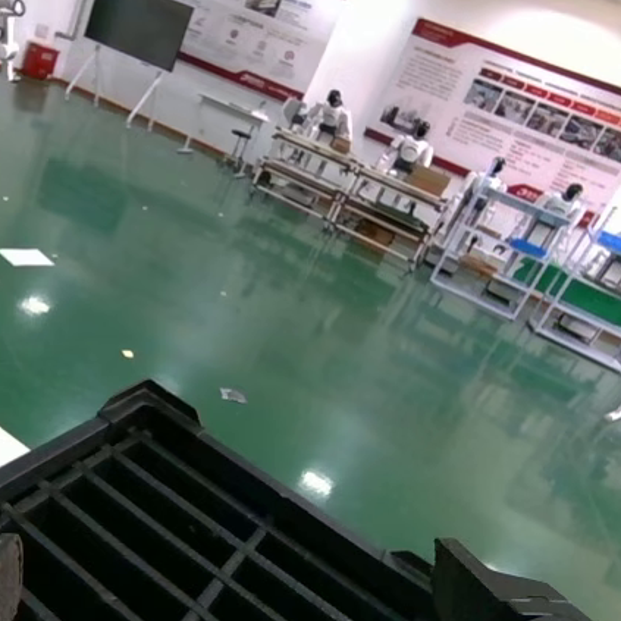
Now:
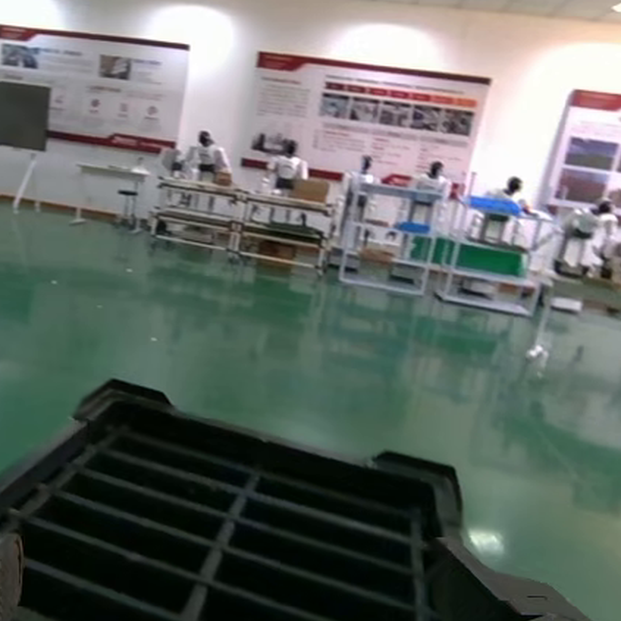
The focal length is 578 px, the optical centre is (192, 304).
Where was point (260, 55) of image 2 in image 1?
[420, 21]
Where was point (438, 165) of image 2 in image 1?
[577, 187]
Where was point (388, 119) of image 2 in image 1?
[537, 124]
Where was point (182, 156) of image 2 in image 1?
[306, 110]
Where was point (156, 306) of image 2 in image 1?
[236, 258]
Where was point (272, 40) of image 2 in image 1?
[437, 8]
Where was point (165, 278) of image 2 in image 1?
[254, 230]
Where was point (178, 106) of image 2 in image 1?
[317, 57]
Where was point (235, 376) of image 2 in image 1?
[293, 352]
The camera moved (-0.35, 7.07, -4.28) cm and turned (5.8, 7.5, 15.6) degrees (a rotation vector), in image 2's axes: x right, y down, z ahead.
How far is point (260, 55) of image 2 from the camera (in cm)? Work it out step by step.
Match in image 1: (420, 21)
Lens distortion: small
Without the rotation = (420, 21) rotated by (-5.8, -7.5, -15.6) degrees = (260, 61)
Disparity in y = 61 − 55 = 6 px, too small to triangulate
Depth ≈ 638.6 cm
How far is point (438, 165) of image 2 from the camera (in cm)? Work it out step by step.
Match in image 1: (577, 187)
Lens distortion: too large to triangulate
Depth ≈ 608.9 cm
